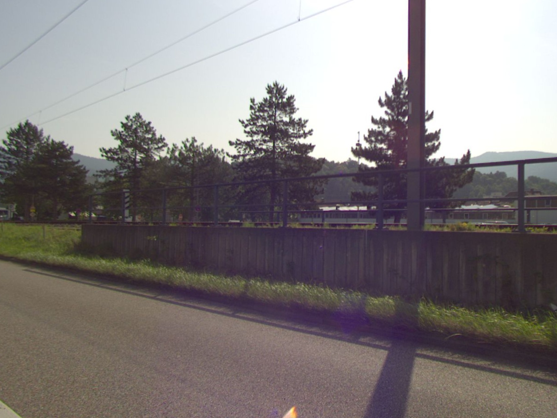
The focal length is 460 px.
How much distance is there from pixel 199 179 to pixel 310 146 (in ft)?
48.1

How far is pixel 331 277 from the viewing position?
8.38 metres

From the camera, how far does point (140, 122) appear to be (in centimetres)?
5319

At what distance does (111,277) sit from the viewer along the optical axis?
11.1 meters

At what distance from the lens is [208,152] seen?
4485 centimetres

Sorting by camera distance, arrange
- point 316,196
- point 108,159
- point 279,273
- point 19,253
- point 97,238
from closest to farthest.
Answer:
point 279,273 < point 97,238 < point 19,253 < point 316,196 < point 108,159

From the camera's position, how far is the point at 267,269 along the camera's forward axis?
9.60 m

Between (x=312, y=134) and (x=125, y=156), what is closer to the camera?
(x=312, y=134)

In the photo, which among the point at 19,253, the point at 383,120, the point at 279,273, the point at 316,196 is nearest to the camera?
the point at 279,273

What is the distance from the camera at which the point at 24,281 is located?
467 inches

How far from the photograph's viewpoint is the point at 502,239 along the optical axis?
6185mm

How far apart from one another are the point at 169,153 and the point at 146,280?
1425 inches

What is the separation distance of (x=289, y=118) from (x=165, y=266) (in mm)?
26046

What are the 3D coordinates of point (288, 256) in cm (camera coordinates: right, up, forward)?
(22, -90, 913)

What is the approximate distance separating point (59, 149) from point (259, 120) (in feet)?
147

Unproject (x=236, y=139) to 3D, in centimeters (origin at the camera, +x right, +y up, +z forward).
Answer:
(-317, 521, 3634)

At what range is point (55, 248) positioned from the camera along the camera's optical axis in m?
16.6

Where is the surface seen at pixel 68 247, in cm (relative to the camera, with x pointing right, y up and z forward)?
(-706, -127, 1657)

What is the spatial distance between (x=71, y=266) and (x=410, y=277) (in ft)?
31.4

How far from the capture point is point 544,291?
5.76 meters

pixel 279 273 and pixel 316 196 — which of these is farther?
pixel 316 196

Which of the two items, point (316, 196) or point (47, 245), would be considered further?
point (316, 196)

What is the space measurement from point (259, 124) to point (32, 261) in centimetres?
2492
